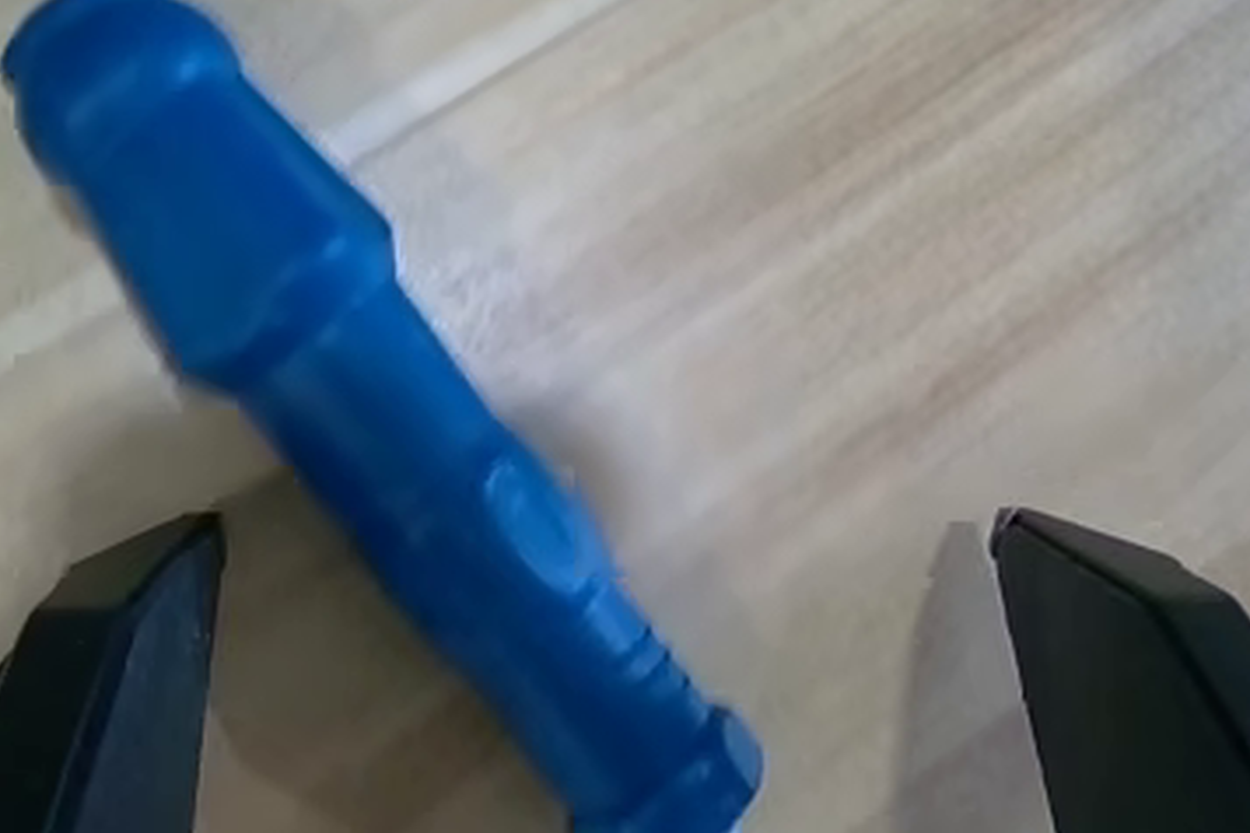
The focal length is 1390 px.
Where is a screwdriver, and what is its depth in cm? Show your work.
Location: (369, 435)
Opposite edges: (391, 596), (559, 476)
Size in pixels = √((559 - 391)² + (596 - 476)²) = 206 px
Real size ≈ 1.8 cm
Distance from the camera = focal length · real size / size in pixels = 1390 · 1.8 / 206 = 12.1 cm
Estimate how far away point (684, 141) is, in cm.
13.9
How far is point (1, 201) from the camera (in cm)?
13.2
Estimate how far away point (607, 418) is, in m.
0.137
